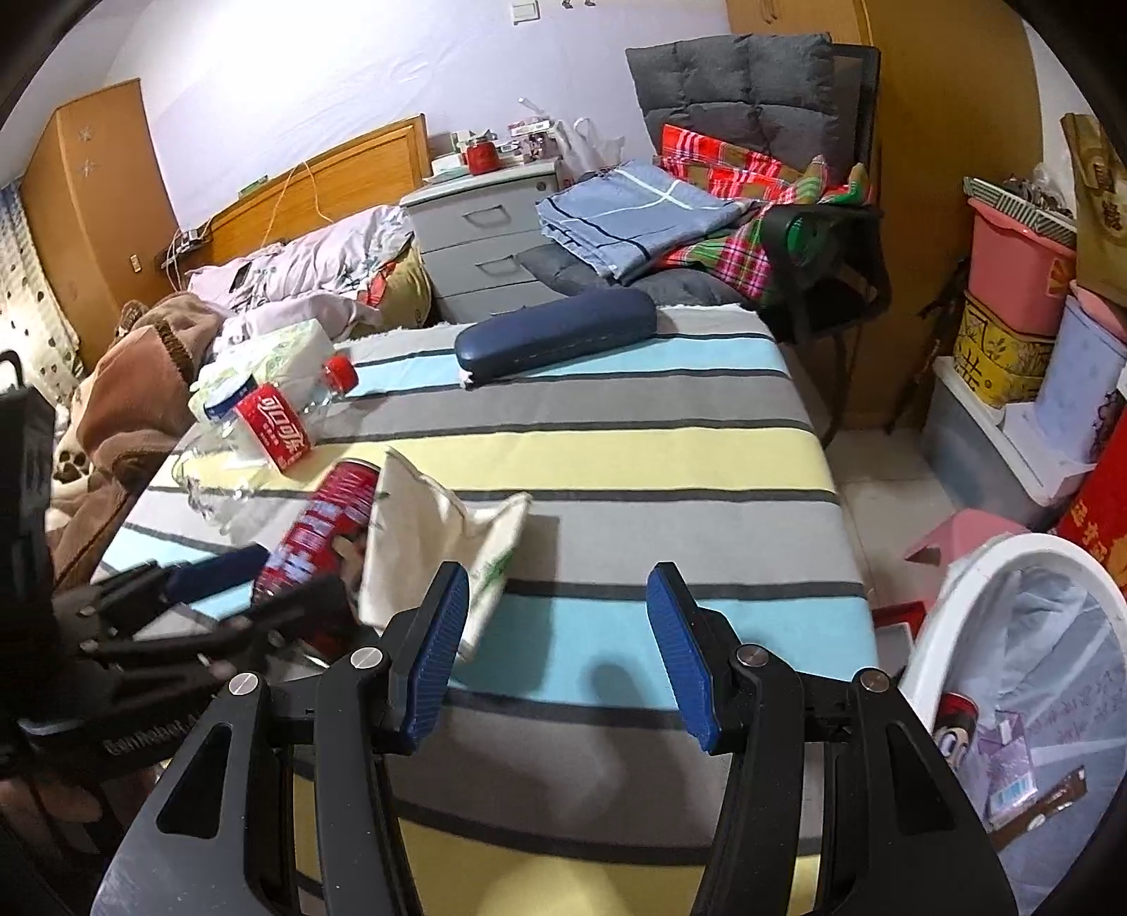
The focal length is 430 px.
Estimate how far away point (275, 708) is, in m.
0.061
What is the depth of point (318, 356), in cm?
35.2
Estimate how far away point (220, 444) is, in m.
0.324
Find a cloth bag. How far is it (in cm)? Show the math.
Position in the image: (420, 526)
Edge pixels: (368, 535), (505, 579)
Apparent size = sqrt((505 - 368)**2 + (579 - 535)**2) = 144 px
Physical size ~ 5.4 cm
Depth = focal length * physical size / apparent size = 430 * 5.4 / 144 = 16.1 cm
